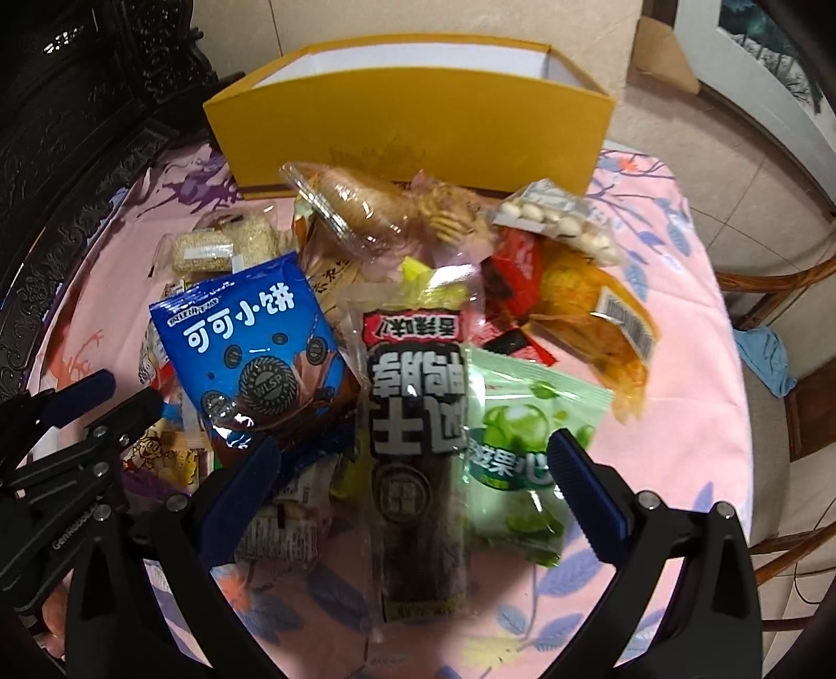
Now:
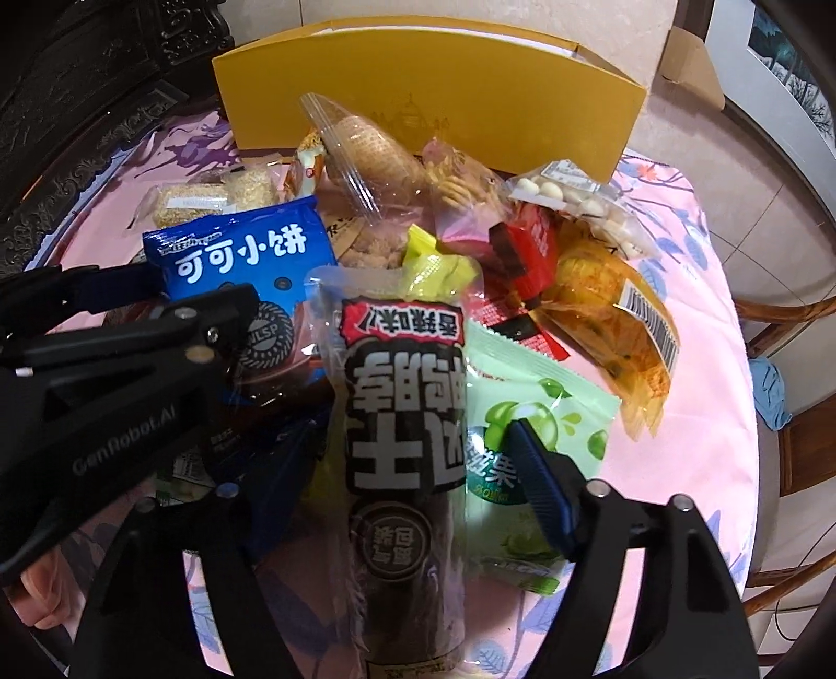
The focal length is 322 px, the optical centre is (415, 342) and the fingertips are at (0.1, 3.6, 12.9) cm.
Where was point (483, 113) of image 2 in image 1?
[464, 141]
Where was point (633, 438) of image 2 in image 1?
[622, 423]
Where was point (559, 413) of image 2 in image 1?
[549, 412]
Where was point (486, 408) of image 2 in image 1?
[483, 412]
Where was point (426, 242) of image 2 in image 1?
[421, 269]
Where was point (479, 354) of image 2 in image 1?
[476, 368]
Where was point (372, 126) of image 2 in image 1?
[359, 178]
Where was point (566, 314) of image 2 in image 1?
[553, 322]
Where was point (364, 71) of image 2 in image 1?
[350, 111]
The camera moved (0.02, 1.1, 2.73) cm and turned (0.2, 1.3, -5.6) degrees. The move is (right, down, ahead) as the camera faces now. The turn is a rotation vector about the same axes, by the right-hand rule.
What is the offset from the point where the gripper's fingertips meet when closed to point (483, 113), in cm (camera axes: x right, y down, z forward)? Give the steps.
Same point in image 1: (464, 141)
Lens distortion: too large to triangulate
Depth by eye ≈ 17.0 cm
Right of the camera ≈ 4.5 cm
Down from the camera ≈ -15.1 cm
Offset = (right, down, depth) - fingertips = (4.5, -15.1, 17.0) - (0.1, 3.6, 12.9) = (4.4, -18.7, 4.1) cm
Between the fingers? no
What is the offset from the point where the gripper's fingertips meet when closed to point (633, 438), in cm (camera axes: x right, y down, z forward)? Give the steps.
Same point in image 1: (622, 423)
Lens distortion: too large to triangulate
Depth by eye ≈ 13.6 cm
Right of the camera ≈ 11.5 cm
Down from the camera ≈ 5.1 cm
Offset = (right, down, depth) - fingertips = (11.5, 5.1, 13.6) - (0.1, 3.6, 12.9) = (11.4, 1.5, 0.7) cm
Between the fingers? no
